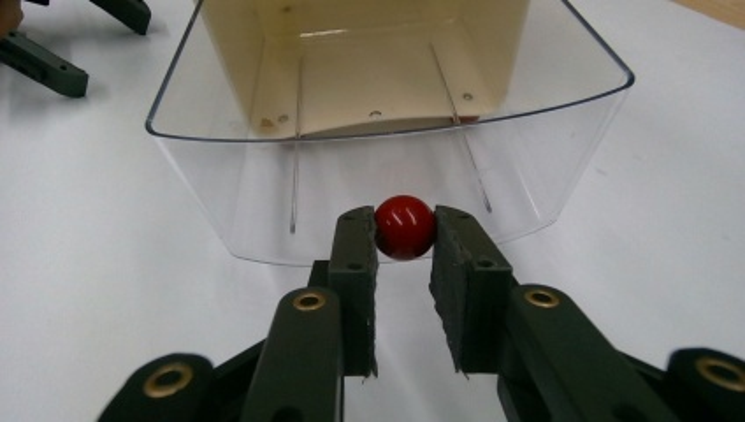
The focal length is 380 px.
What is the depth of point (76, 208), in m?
0.187
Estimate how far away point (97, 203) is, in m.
0.189
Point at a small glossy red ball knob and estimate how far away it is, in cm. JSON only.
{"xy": [405, 217], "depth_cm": 9.8}
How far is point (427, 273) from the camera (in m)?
0.158
